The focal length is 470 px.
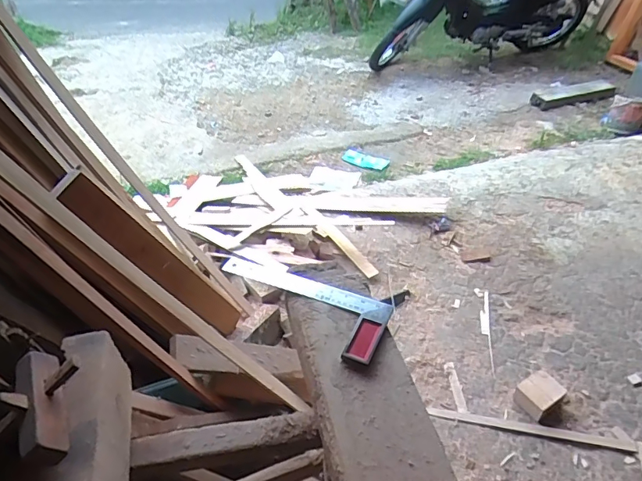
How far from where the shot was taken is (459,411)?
1.367 m

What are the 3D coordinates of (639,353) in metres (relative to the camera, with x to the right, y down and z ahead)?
(1.007, 0.357, 1.502)

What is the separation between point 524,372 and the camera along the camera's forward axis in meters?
1.470

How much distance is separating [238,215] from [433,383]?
0.987m

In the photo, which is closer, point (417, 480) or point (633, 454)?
point (417, 480)

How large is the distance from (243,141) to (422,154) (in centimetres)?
97.0

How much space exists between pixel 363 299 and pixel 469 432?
31.40 inches

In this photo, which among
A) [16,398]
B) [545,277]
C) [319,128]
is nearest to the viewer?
[16,398]

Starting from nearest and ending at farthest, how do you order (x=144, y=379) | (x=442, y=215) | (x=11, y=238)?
(x=11, y=238) → (x=144, y=379) → (x=442, y=215)

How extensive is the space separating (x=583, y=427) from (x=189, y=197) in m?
1.699

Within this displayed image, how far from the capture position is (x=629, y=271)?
1.784 metres

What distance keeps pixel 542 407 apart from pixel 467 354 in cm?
26.0

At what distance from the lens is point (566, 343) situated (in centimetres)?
154.3

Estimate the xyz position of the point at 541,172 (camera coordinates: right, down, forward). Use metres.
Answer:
(1.059, -0.328, 2.279)

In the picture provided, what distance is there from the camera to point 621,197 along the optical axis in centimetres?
213.7

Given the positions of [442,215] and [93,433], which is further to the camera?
[442,215]

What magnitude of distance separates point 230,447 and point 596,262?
165.8 centimetres

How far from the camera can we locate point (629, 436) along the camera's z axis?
1.304 meters

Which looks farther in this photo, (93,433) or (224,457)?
(224,457)

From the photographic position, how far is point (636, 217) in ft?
6.608

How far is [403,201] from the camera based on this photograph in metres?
2.037

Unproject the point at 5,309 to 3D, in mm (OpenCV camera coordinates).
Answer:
(-582, 128, 877)

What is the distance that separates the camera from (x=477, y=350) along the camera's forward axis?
1526 mm
